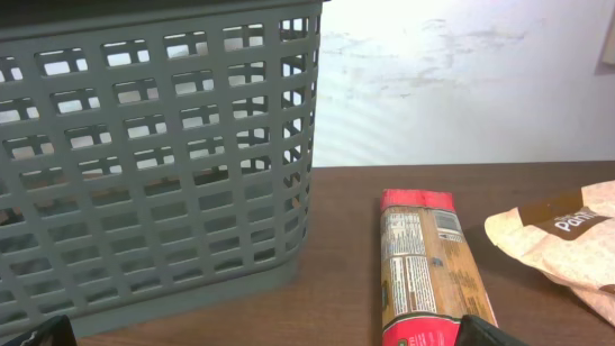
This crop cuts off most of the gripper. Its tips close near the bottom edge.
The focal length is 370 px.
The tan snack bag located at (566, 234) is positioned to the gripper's right.
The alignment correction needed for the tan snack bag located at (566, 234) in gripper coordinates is 261 mm right and 88 mm down.
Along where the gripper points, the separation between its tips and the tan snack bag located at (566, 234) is 208 mm.
